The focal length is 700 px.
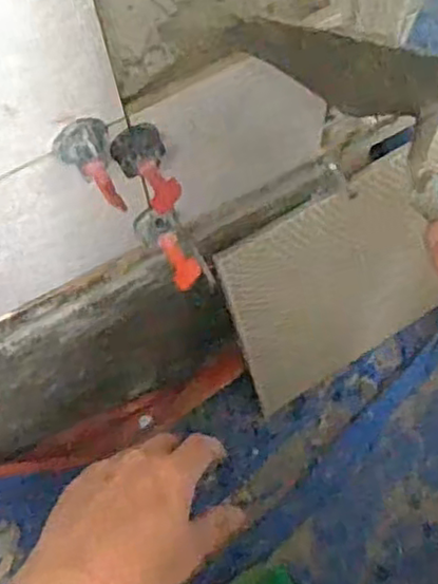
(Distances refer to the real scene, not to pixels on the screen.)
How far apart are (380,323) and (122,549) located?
0.584 metres

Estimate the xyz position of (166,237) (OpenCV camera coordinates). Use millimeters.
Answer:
(-38, -39, 509)

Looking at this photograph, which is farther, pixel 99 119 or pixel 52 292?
pixel 52 292

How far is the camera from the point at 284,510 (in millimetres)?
831

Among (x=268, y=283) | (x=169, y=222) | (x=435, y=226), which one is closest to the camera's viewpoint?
(x=435, y=226)

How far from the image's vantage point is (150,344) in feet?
2.593

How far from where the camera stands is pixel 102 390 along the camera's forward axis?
2.575 ft

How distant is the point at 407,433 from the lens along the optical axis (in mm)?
860

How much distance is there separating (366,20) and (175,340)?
418 millimetres

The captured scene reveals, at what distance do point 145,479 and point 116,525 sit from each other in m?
0.032

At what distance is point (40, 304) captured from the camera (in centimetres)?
54.5

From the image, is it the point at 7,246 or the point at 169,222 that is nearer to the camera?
the point at 7,246

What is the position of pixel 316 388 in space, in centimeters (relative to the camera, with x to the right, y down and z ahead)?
(12.5, 12.4, 89.3)

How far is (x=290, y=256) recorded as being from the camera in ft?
2.319

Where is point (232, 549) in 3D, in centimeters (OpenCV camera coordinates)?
(1.6, 30.1, 80.1)

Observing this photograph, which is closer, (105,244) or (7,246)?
(7,246)

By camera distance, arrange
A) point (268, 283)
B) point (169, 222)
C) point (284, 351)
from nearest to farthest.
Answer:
point (169, 222)
point (268, 283)
point (284, 351)

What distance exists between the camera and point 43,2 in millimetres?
322

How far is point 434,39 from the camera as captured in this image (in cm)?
110.2

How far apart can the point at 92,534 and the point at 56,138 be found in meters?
0.214

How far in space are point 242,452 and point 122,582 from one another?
0.514 metres

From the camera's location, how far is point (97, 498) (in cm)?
38.1

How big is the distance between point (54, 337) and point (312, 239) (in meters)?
0.271
